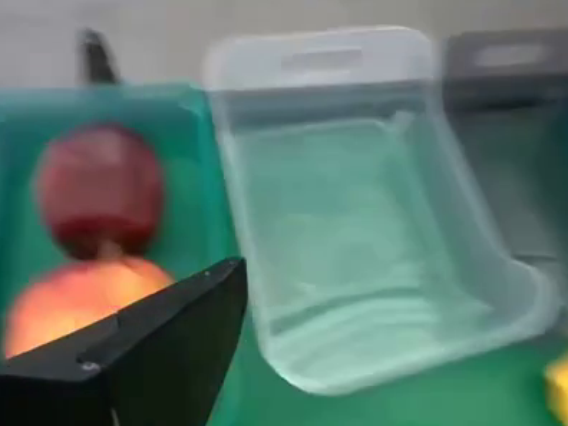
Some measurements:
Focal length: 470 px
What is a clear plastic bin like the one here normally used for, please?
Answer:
Holding or storing things.
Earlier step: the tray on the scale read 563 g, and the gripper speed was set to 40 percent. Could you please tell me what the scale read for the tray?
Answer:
563 g.
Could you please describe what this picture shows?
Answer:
A slightly blurry view past a black gripper shows a dark red round item and a reddish-orange one in a teal tray, beside an empty translucent bin on a green surface, with a grey container to the right.
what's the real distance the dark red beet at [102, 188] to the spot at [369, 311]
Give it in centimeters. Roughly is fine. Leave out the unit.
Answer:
17
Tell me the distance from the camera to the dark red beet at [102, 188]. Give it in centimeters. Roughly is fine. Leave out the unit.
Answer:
25
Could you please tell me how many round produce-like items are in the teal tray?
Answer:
Two.
